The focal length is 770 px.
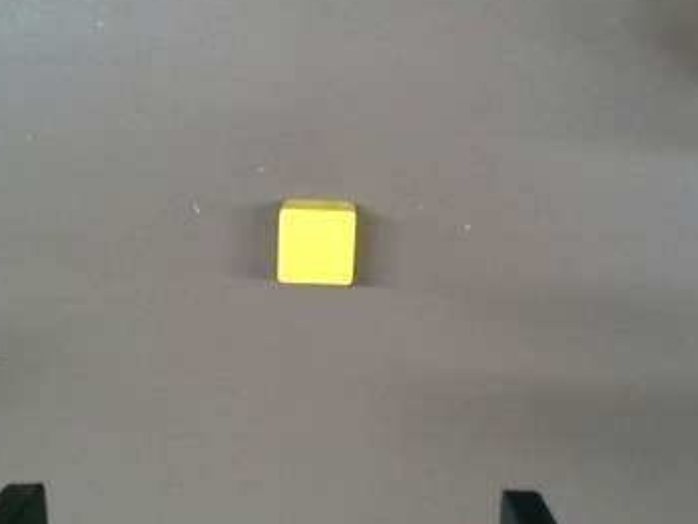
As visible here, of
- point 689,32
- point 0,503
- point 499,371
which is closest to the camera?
point 0,503

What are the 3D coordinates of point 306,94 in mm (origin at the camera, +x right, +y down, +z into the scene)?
(-30, -116, 530)

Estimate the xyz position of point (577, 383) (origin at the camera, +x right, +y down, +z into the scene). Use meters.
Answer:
(0.168, 0.089, 0.576)

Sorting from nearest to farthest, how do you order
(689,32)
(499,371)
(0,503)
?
(0,503) → (689,32) → (499,371)

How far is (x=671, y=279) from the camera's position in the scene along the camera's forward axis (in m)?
0.56

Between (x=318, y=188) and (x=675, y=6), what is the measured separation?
0.27 m

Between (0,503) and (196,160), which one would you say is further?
(196,160)

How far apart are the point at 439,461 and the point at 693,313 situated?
0.704 feet

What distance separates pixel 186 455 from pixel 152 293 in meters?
0.13

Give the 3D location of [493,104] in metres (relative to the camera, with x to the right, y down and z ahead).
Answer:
(0.100, -0.109, 0.531)

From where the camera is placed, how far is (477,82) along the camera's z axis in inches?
20.77

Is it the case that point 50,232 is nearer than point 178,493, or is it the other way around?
point 50,232

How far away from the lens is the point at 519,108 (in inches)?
20.92

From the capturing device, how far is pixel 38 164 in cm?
54.1

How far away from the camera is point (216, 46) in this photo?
20.57 inches

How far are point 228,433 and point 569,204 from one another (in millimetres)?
302

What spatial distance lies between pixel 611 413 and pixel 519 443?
71mm

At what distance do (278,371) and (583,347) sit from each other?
0.22 m

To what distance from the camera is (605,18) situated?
518 mm

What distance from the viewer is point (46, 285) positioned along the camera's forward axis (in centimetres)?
56.1

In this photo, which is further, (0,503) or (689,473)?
(689,473)

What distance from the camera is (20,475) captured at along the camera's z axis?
1.952 feet

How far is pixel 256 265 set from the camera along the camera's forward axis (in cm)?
55.7
